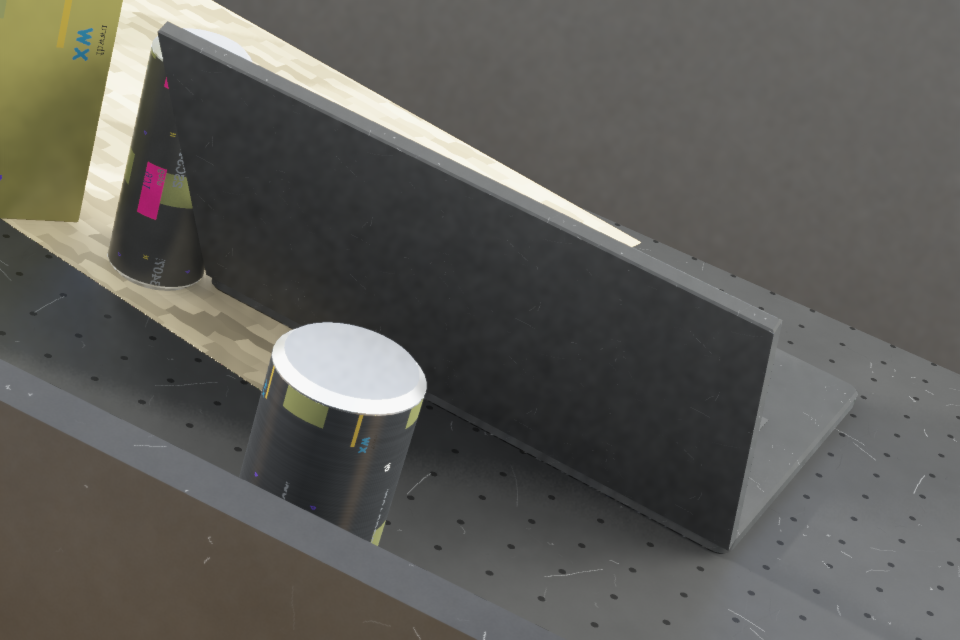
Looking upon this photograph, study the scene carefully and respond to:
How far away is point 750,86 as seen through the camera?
161.9 cm

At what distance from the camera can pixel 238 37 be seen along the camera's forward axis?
1.425 metres

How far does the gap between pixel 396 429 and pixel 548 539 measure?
0.600 feet

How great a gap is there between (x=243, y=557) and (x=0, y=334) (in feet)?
1.394

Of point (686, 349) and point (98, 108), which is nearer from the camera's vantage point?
point (686, 349)

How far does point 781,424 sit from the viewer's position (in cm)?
113.5

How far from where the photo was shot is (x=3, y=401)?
2.139ft

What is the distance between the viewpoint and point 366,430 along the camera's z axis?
831 mm

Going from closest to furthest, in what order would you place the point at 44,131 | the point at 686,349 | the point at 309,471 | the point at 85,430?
1. the point at 85,430
2. the point at 309,471
3. the point at 686,349
4. the point at 44,131

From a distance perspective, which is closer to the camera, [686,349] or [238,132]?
[686,349]

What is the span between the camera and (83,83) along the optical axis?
43.03 inches

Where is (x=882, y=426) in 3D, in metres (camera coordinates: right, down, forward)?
(0.234, 0.062, 1.192)

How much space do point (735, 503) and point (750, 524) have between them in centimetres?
6.9

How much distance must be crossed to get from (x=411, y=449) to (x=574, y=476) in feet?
0.281

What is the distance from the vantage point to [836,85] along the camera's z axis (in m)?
1.592

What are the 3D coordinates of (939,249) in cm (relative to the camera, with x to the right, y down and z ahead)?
(36.1, -5.5, 160.7)

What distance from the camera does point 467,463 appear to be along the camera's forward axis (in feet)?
3.402

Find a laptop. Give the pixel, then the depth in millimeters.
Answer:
(496, 300), 962 millimeters
